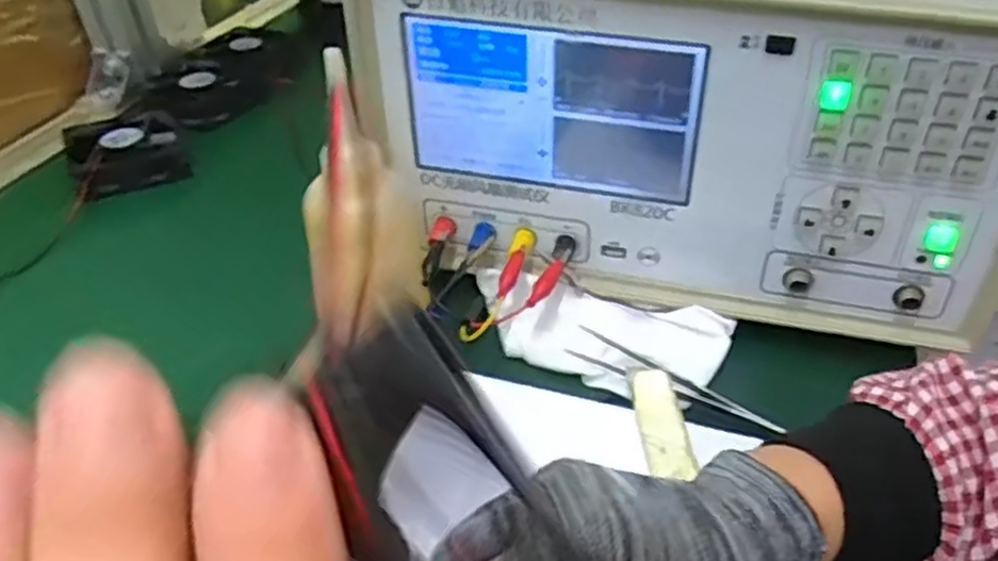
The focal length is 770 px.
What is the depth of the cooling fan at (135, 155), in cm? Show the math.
Edge pixels: (68, 167), (184, 141)
Actual size across the view ~ 9.3 cm
Size in pixels = sqrt((184 - 68)**2 + (167 - 141)**2) = 119 px
Depth = focal length * actual size / size in pixels = 770 * 9.3 / 119 = 60.2 cm
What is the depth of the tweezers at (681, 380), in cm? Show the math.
Edge pixels: (579, 327), (786, 433)
Actual size across the view ~ 12.4 cm
Size in pixels = sqrt((786 - 579)**2 + (433 - 327)**2) = 233 px
Depth = focal length * actual size / size in pixels = 770 * 12.4 / 233 = 41.0 cm
